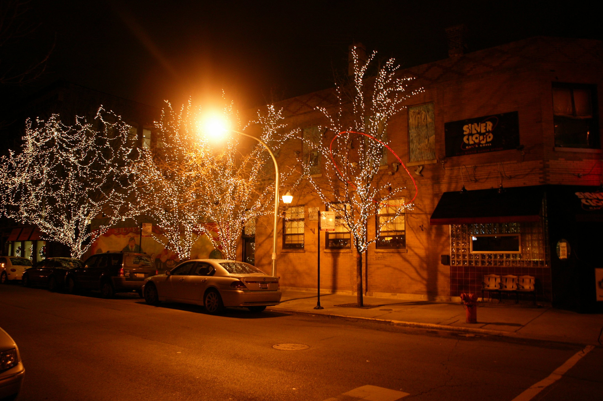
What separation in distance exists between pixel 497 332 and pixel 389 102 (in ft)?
31.7

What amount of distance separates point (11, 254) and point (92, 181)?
15.1 metres

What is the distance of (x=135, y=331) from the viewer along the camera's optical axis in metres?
9.70

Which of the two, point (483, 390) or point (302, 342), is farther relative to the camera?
point (302, 342)

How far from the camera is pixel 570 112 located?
570 inches

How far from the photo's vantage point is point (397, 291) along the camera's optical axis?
16504mm

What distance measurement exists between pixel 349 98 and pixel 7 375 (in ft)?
45.7

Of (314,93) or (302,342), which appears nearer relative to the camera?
(302,342)

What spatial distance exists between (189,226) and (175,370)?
14.5 m

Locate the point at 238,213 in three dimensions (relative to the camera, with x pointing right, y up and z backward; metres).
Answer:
(-2.60, -0.54, -18.84)

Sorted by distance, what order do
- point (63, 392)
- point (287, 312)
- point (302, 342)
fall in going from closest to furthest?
point (63, 392), point (302, 342), point (287, 312)

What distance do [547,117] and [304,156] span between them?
927 centimetres

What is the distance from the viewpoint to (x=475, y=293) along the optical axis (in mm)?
14740

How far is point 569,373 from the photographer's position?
22.0ft

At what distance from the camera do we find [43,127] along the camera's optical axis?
3049 centimetres

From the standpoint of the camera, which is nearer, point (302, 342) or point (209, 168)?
point (302, 342)

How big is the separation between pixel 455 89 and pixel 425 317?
8.20 metres

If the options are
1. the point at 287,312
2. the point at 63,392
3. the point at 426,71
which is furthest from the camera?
the point at 426,71

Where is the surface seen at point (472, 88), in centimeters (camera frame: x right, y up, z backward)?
(587, 387, -1568)

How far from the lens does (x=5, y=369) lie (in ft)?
14.5

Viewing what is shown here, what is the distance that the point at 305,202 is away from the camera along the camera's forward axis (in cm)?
1941

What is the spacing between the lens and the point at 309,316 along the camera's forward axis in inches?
514

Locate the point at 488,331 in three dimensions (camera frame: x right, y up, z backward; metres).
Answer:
(4.24, -2.97, -10.36)
